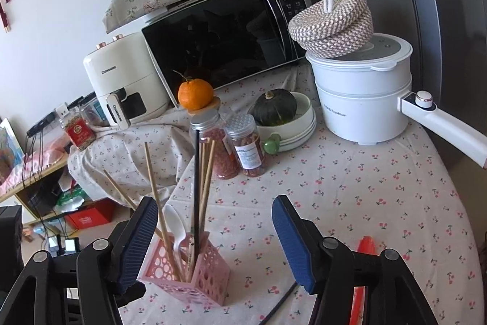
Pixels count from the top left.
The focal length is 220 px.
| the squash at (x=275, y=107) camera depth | 45 cm |
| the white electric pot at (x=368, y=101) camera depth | 32 cm |
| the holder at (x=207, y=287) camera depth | 23 cm |
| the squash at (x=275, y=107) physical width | 10 cm |
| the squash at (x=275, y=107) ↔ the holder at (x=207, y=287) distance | 36 cm |
